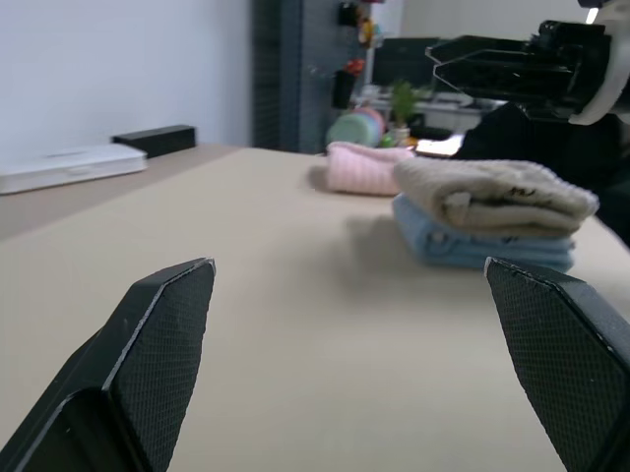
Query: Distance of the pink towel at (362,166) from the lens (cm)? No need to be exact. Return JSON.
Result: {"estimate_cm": 54}
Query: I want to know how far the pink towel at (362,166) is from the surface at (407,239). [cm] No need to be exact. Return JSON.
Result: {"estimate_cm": 20}
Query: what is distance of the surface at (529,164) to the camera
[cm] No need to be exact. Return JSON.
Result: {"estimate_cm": 38}
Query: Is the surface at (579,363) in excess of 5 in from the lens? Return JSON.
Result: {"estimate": false}
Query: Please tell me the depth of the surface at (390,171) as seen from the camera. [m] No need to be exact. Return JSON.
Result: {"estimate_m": 0.54}
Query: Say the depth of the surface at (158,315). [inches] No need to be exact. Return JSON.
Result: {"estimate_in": 3}
